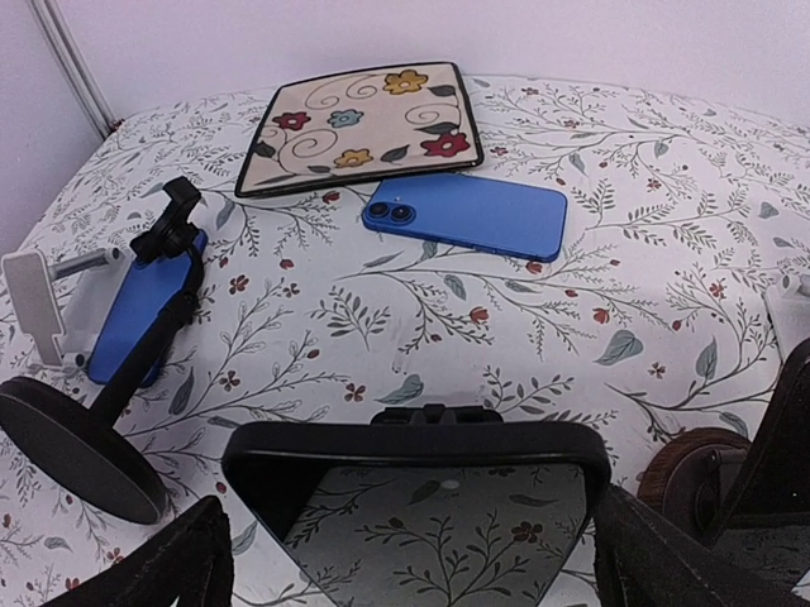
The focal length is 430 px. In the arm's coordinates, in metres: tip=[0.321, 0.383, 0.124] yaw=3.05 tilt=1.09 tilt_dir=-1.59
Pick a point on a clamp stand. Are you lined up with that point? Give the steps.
Clamp stand: pixel (68, 439)
Where the gripper would land if it went straight down: (412, 521)
Offset right in the image: about -0.155 m
Offset up in the image: about 0.024 m
Image right, in the arm's axes = (cos(yaw), sin(yaw)) = (cos(3.05), sin(3.05)) = (-0.996, 0.091)
Image up, in the arm's axes = (-sin(yaw), cos(yaw)) = (-0.091, -0.996)
Move = offset right * image right + offset up * image up = -0.155 * (-0.996, 0.091) + 0.024 * (-0.091, -0.996) = (0.152, -0.038) m
New position = tip + move = (0.321, 0.383) + (0.152, -0.038) = (0.473, 0.345) m
Distance to move = sqrt(0.152^2 + (-0.038)^2) = 0.157 m
Lined up (within 0.02 m)? 0.157 >= 0.02, so no
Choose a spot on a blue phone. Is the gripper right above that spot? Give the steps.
Blue phone: pixel (490, 215)
Where the gripper would land if it went straight down: (412, 521)
Offset right in the image: about 0.047 m
Offset up in the image: about 0.214 m
Image right, in the arm's axes = (cos(yaw), sin(yaw)) = (cos(3.05), sin(3.05)) = (-0.996, 0.091)
Image up, in the arm's axes = (-sin(yaw), cos(yaw)) = (-0.091, -0.996)
Move = offset right * image right + offset up * image up = 0.047 * (-0.996, 0.091) + 0.214 * (-0.091, -0.996) = (-0.066, -0.209) m
New position = tip + move = (0.321, 0.383) + (-0.066, -0.209) = (0.255, 0.174) m
Distance to move = sqrt((-0.066)^2 + (-0.209)^2) = 0.219 m
Lined up (within 0.02 m)? 0.219 >= 0.02, so no
